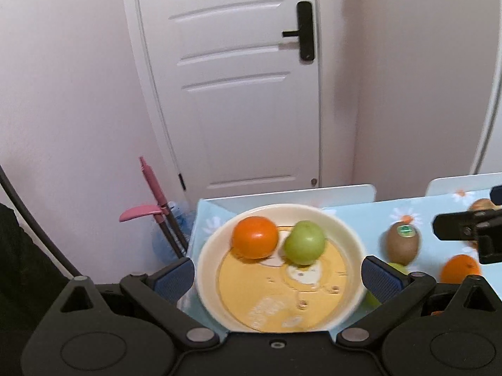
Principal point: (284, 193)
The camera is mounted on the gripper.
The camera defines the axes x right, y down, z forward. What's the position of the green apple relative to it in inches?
(1.1, 2.0, 11.7)
